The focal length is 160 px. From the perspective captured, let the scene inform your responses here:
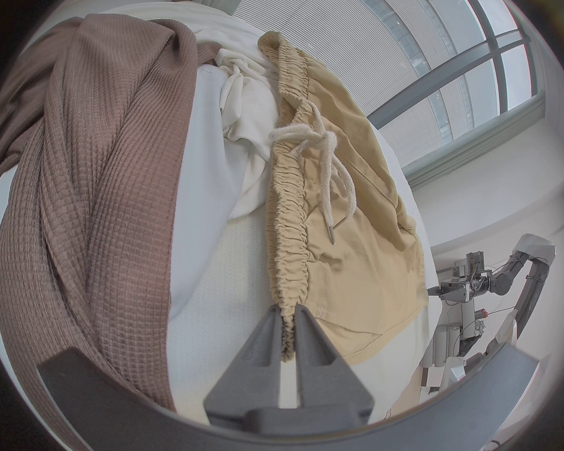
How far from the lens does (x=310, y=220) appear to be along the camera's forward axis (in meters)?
0.119

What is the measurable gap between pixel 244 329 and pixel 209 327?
0.020 m

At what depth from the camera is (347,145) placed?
0.135 metres

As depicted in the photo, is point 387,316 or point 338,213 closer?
point 338,213

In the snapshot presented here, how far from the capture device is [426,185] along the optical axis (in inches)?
57.96

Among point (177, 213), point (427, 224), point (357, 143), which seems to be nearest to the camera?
point (177, 213)

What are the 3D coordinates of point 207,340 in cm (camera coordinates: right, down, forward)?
(-4.0, 6.1, 6.7)

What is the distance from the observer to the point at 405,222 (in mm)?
227

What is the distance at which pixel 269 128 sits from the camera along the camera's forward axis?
0.108m

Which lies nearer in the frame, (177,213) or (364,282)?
(177,213)

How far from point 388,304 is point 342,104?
25.2 centimetres

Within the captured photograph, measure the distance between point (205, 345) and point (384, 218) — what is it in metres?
0.223

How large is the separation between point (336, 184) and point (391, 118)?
4.952ft

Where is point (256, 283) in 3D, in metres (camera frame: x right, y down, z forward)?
(-0.017, 0.037, 0.097)

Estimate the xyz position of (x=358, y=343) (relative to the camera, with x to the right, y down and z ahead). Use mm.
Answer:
(77, 119, 124)

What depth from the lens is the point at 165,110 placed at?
0.185 ft

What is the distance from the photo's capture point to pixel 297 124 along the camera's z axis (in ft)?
0.329

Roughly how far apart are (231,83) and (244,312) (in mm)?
164

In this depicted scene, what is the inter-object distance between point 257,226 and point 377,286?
170 millimetres

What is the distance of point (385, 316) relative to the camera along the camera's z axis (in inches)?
6.56

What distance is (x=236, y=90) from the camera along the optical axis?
3.61 inches

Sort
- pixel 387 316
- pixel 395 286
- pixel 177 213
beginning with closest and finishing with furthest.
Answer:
pixel 177 213, pixel 387 316, pixel 395 286

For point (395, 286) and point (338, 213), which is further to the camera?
point (395, 286)
